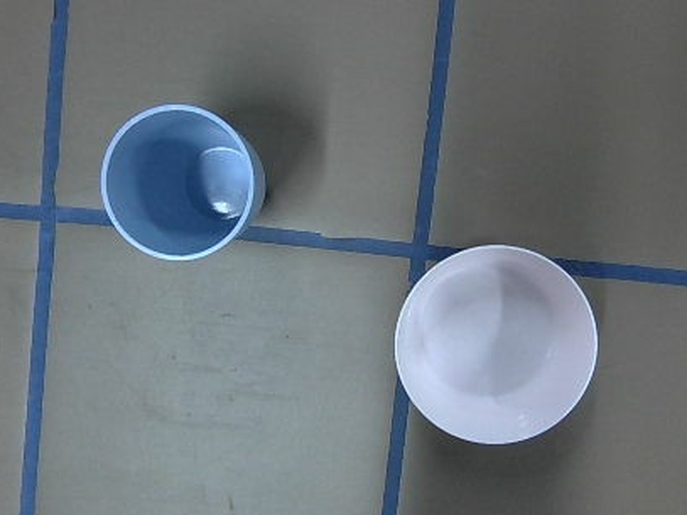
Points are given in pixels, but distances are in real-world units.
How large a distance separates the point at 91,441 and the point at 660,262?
15.35 inches

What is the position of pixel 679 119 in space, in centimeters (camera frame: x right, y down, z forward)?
(21.1, -8.7, 48.5)

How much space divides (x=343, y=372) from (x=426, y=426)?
0.065 m

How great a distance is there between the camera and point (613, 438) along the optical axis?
0.506 meters

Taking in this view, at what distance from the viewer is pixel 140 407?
0.522 m

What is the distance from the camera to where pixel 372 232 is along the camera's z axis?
503mm

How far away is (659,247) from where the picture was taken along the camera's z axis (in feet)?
1.618

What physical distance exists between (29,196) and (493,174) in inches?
11.76

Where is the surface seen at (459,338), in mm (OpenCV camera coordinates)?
(75, 52, 503)

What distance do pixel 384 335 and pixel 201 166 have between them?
159 millimetres

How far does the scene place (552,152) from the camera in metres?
0.492

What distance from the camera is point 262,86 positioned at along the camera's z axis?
499mm

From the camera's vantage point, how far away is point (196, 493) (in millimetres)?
526

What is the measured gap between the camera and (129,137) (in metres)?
0.412

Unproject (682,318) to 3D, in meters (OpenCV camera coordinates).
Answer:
(0.219, 0.039, 0.496)

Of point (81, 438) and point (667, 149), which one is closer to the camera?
point (667, 149)

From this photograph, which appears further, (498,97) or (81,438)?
(81,438)

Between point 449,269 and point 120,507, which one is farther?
point 120,507

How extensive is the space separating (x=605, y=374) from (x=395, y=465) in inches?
5.88

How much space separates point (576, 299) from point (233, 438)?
239mm

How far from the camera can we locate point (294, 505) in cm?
52.3
